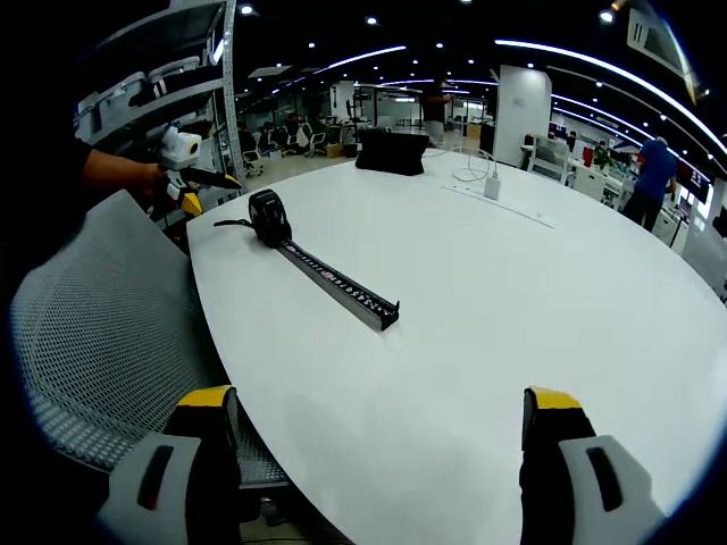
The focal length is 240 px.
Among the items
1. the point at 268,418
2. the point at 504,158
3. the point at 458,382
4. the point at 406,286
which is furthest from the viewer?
the point at 504,158

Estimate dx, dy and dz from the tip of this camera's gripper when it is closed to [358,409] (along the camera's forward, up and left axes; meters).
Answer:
(0.047, -0.042, 0.015)

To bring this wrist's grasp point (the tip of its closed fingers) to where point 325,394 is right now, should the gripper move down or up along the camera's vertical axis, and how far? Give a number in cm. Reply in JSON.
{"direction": "down", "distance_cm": 3.5}

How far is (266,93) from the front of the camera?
4.292 m

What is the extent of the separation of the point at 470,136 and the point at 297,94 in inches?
179.39

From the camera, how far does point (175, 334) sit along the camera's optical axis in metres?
0.193

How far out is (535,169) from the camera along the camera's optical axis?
2.371 m

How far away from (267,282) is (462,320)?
9.67 inches

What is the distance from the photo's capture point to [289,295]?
278mm

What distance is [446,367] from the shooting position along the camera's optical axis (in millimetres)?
199

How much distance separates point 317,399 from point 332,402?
0.013m

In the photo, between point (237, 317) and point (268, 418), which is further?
point (237, 317)

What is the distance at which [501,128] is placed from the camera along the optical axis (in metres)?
3.884

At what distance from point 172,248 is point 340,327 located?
372 millimetres

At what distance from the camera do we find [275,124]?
4788 millimetres

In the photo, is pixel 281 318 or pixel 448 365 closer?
pixel 448 365

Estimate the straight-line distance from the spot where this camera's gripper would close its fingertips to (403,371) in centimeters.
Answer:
7.9

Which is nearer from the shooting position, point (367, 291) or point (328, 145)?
point (367, 291)

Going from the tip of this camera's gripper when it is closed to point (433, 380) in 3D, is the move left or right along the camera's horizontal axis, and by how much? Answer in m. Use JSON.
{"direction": "right", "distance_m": 0.048}

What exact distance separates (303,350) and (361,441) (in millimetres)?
103

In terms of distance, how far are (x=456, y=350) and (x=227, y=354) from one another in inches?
9.05

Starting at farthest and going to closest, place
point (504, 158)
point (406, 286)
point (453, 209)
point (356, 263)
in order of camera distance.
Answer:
point (504, 158) > point (453, 209) > point (356, 263) > point (406, 286)

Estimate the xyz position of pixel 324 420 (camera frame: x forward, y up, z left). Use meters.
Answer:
(0.164, -0.112, 0.038)

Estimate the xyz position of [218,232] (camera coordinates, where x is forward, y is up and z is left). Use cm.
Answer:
(44.3, 10.2, 33.5)

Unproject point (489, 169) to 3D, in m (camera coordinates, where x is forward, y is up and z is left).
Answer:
(0.790, 0.423, -0.451)

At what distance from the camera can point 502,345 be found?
0.691 ft

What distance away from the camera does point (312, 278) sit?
300mm
